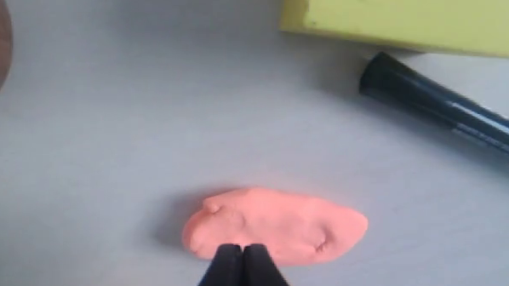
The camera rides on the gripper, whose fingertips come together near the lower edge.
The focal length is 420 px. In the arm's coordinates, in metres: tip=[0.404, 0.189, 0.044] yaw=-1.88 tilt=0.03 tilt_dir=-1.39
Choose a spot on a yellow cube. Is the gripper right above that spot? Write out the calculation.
Yellow cube: pixel (447, 11)
Spot straight below the gripper: (238, 202)
Gap right in the picture ≈ 0.049 m
Gap up in the picture ≈ 0.072 m
Picture right, in the arm's axes = (cos(yaw), sin(yaw)) = (cos(-1.88), sin(-1.88)) = (-0.304, -0.953)
Picture up, in the arm's axes = (-sin(yaw), cos(yaw)) = (0.953, -0.304)
Move = gap right × picture right + gap up × picture up = 0.049 × (-0.304, -0.953) + 0.072 × (0.953, -0.304) = (0.054, -0.069) m
Target = tip + move = (0.404, 0.189) + (0.054, -0.069) = (0.458, 0.120) m
Distance to move = √(0.054² + (-0.069)²) = 0.088 m
Lined up (within 0.02 m)? 0.088 ≥ 0.02, so no
